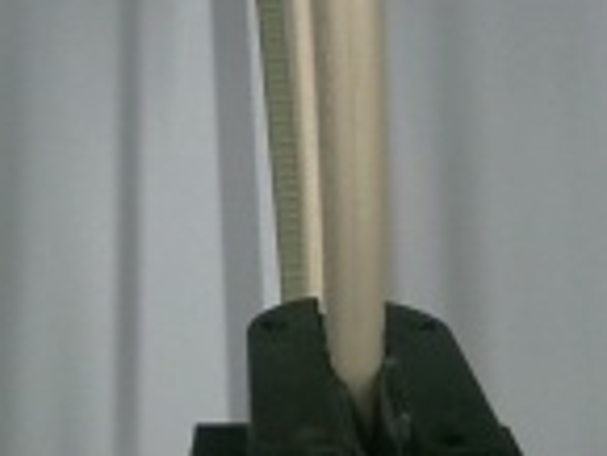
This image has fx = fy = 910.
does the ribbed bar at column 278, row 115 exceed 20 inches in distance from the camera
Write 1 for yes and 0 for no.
0

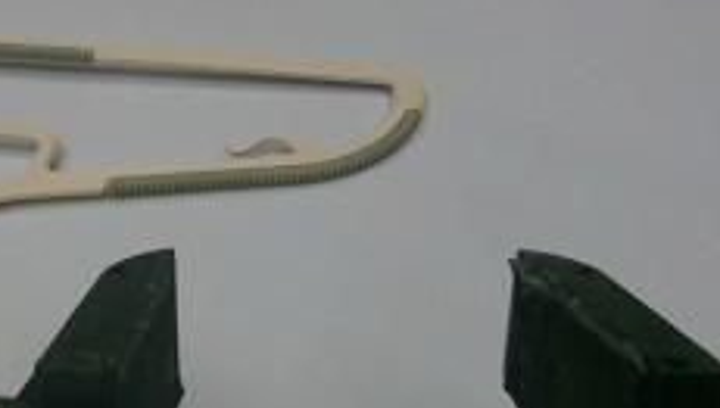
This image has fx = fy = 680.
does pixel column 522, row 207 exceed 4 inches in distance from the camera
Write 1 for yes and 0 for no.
1

